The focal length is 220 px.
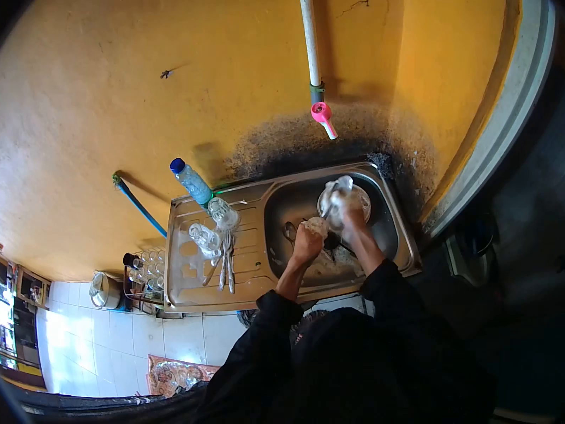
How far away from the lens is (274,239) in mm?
676

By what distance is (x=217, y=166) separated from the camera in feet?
2.07

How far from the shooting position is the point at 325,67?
0.40 metres

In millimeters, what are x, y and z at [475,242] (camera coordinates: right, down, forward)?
(1162, 185, 921)

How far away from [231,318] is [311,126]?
1338mm

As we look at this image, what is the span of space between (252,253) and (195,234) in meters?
0.17

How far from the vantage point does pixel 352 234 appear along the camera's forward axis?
0.42 m

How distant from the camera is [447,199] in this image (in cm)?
37.6

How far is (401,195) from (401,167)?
0.267ft

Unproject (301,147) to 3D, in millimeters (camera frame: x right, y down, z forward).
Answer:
(53, -184, 606)

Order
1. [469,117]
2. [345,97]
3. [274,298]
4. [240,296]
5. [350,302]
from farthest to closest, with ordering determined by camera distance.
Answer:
[350,302], [240,296], [345,97], [274,298], [469,117]

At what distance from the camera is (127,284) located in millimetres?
907

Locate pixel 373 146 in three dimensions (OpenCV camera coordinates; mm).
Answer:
(287, -207, 625)

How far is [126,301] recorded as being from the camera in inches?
57.14

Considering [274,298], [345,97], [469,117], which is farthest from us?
[345,97]

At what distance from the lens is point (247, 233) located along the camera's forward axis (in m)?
0.62

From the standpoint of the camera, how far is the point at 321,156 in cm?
65.5

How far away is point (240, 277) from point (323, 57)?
0.57 metres

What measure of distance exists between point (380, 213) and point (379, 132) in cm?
25.0

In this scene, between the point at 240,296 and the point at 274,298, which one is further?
the point at 240,296

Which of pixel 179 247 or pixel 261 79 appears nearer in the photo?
pixel 261 79

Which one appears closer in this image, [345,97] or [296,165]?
[345,97]

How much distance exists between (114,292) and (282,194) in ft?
5.68
